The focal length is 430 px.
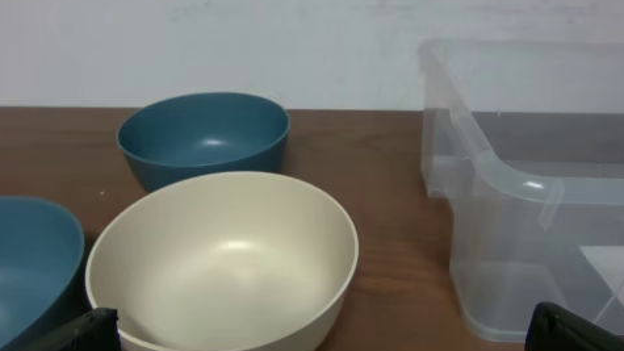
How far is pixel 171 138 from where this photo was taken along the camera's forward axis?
0.466 m

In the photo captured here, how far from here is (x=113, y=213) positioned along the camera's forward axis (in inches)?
15.82

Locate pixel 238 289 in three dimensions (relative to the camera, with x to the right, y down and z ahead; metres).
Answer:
(-0.054, 0.084, 0.312)

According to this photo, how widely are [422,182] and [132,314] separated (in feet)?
0.974

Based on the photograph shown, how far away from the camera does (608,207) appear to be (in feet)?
0.677

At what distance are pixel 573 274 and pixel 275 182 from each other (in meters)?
0.204

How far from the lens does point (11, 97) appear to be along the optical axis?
24.11 inches

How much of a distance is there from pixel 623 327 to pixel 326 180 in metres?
0.272

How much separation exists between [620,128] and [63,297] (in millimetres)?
543

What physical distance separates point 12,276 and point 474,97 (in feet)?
1.474

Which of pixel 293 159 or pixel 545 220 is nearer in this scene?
pixel 545 220

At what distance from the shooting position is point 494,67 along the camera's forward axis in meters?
0.429

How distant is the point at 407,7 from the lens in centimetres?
52.6

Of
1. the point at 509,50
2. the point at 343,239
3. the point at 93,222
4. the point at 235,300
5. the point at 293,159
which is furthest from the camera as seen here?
the point at 293,159

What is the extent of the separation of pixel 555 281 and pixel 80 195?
41.8cm

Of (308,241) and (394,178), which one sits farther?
(394,178)

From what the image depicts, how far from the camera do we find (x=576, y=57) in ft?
1.392

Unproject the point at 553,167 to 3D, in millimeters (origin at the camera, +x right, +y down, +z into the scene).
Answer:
(268, -9, 468)

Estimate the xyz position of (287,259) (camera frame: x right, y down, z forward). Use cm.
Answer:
(-1.9, 6.4, 32.6)

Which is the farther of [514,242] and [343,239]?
[343,239]

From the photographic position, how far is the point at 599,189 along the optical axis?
0.202 meters

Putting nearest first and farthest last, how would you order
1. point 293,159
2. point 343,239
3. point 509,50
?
point 343,239
point 509,50
point 293,159

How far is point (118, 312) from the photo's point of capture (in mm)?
260
